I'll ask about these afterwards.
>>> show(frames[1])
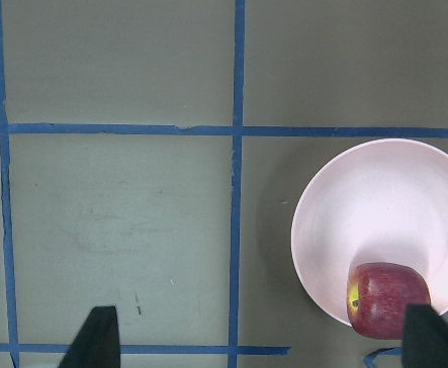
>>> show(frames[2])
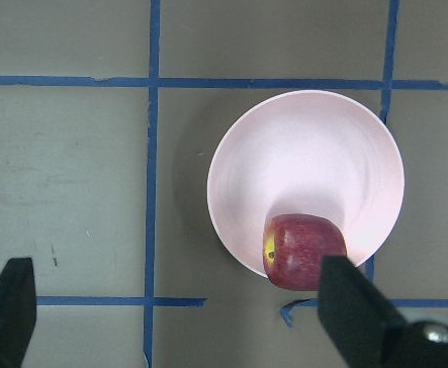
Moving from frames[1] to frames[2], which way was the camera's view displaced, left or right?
Right

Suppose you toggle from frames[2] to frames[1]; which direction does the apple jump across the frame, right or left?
Right

